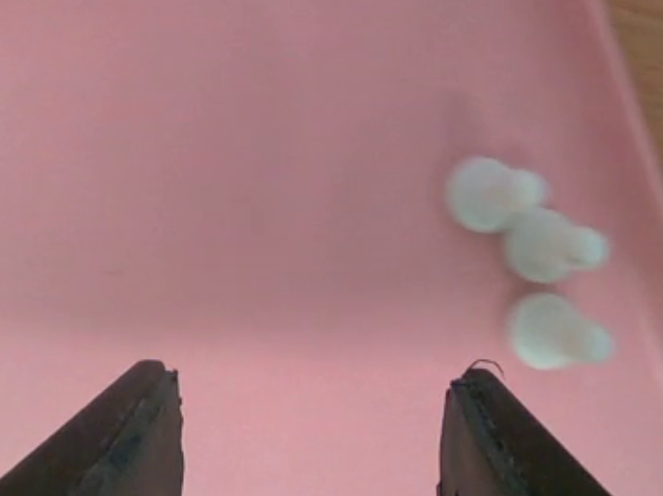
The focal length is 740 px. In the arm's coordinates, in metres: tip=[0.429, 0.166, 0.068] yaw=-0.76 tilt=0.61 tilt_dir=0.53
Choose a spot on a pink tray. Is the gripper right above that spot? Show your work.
Pink tray: pixel (51, 146)
Where the gripper would land: (270, 353)
Error right in the picture ≈ -0.044 m
Error up in the picture ≈ 0.039 m
Picture right, in the arm's axes = (cos(yaw), sin(yaw)) = (cos(-0.76), sin(-0.76)) = (0.725, -0.689)
Picture up, in the arm's axes = (-sin(yaw), cos(yaw)) = (0.689, 0.725)
Move = error right * picture right + error up * picture up = -0.044 * (0.725, -0.689) + 0.039 * (0.689, 0.725) = (-0.005, 0.059) m
New position = tip + move = (0.429, 0.166) + (-0.005, 0.059) = (0.424, 0.225) m
Length of the move = sqrt((-0.005)^2 + 0.059^2) = 0.059 m
Lined up (within 0.02 m)? 0.059 >= 0.02, so no
